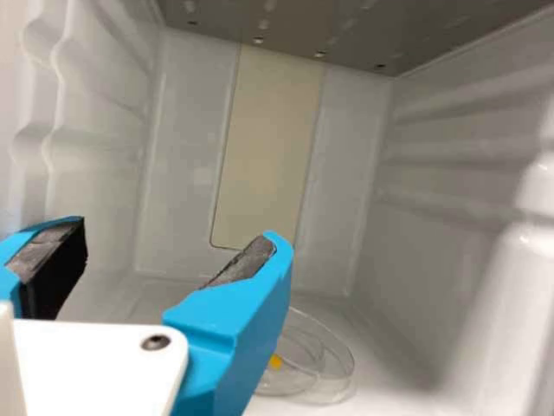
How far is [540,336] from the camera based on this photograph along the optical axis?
21.4cm

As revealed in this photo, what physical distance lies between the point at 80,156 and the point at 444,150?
27.4cm

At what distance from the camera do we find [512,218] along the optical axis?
9.68 inches

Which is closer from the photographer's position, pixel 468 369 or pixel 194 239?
pixel 468 369

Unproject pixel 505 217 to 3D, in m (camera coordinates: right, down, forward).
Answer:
(0.146, 0.006, 0.252)

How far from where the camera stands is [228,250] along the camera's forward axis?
441mm

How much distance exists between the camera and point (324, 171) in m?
0.436

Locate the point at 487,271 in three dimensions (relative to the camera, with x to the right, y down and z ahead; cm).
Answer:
(14.0, 4.3, 26.1)

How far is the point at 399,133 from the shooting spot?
1.343 ft

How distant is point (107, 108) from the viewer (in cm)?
27.1

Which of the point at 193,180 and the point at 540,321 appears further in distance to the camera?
the point at 193,180

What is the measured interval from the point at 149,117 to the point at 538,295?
36.7cm

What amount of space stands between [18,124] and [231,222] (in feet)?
0.956

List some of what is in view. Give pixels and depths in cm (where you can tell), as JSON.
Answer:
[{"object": "petri dish", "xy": [336, 360]}, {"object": "side wall", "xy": [450, 226], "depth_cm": 30.7}, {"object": "grey ceiling", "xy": [363, 29], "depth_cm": 32.6}]

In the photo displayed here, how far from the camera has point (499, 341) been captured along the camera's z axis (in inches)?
9.52

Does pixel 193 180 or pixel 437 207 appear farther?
pixel 193 180

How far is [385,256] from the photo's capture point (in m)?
0.401

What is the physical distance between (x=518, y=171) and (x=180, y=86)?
323 millimetres
